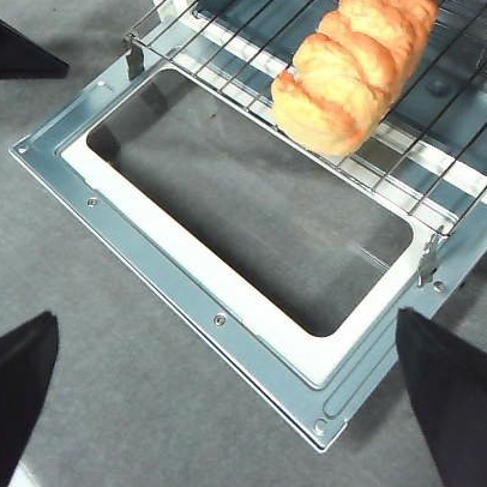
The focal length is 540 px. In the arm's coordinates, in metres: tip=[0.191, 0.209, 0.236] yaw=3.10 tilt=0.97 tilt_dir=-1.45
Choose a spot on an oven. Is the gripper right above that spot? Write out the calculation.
Oven: pixel (284, 250)
Where the gripper would land: (313, 463)
Gap right in the picture ~ -0.007 m
Gap up in the picture ~ 0.130 m
Picture right, in the arm's axes = (cos(yaw), sin(yaw)) = (cos(3.10), sin(3.10)) = (-0.999, 0.042)
Picture up, in the arm's axes = (-sin(yaw), cos(yaw)) = (-0.042, -0.999)
Move = gap right * picture right + gap up * picture up = -0.007 * (-0.999, 0.042) + 0.130 * (-0.042, -0.999) = (0.002, -0.130) m
Goal = tip + move = (0.191, 0.209) + (0.002, -0.130) = (0.193, 0.079) m
Length of the move = sqrt(0.002**2 + (-0.130)**2) = 0.130 m
Lined up (within 0.02 m)? 0.130 >= 0.02, so no
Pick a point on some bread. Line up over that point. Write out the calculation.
Bread: pixel (354, 66)
Where the gripper would land: (313, 463)
Gap right in the picture ~ 0.045 m
Gap up in the picture ~ 0.163 m
Picture right, in the arm's axes = (cos(yaw), sin(yaw)) = (cos(3.10), sin(3.10)) = (-0.999, 0.042)
Picture up, in the arm's axes = (-sin(yaw), cos(yaw)) = (-0.042, -0.999)
Move = gap right * picture right + gap up * picture up = 0.045 * (-0.999, 0.042) + 0.163 * (-0.042, -0.999) = (-0.052, -0.161) m
Goal = tip + move = (0.191, 0.209) + (-0.052, -0.161) = (0.139, 0.048) m
Length of the move = sqrt((-0.052)**2 + (-0.161)**2) = 0.169 m
Lined up before moving (within 0.02 m)? 0.169 >= 0.02, so no
